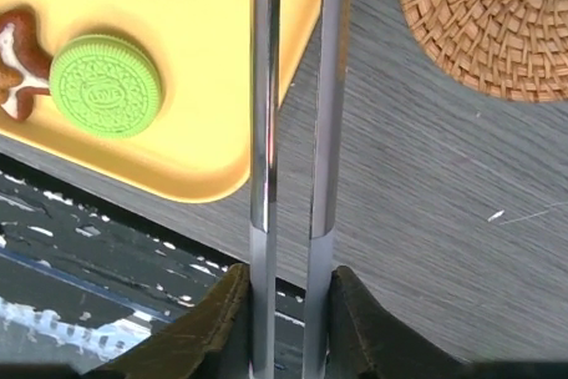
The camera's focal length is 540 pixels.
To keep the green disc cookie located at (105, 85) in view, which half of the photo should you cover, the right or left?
Right
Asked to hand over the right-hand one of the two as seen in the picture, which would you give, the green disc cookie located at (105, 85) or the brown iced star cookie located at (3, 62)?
The green disc cookie
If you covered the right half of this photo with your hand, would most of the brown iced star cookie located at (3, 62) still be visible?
Yes
